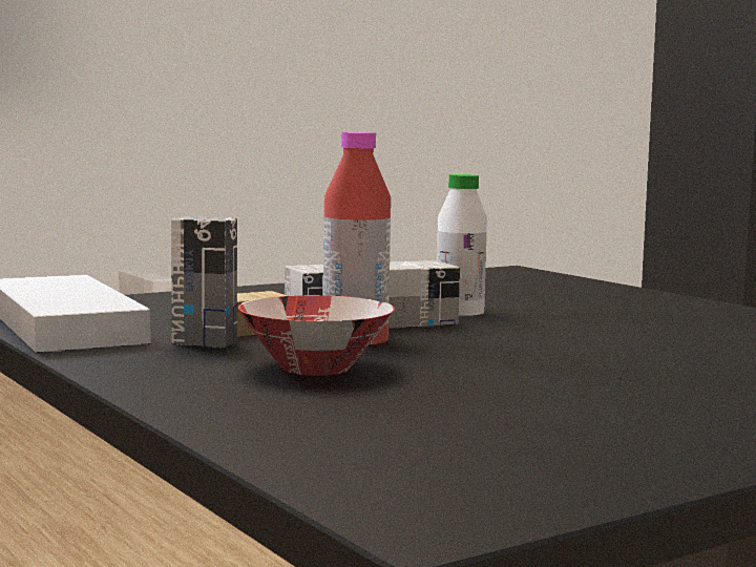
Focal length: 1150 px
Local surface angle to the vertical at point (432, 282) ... 0 degrees
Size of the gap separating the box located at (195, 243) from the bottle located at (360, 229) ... 8cm
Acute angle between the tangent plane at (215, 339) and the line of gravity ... 0 degrees
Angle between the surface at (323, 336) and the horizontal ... 56 degrees
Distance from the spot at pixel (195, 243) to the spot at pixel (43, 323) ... 14cm
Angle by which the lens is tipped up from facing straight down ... 82 degrees
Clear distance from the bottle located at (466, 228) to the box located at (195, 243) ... 25cm
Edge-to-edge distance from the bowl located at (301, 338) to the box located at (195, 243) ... 4cm
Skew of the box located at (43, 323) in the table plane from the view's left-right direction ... 62 degrees
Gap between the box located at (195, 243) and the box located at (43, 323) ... 2cm
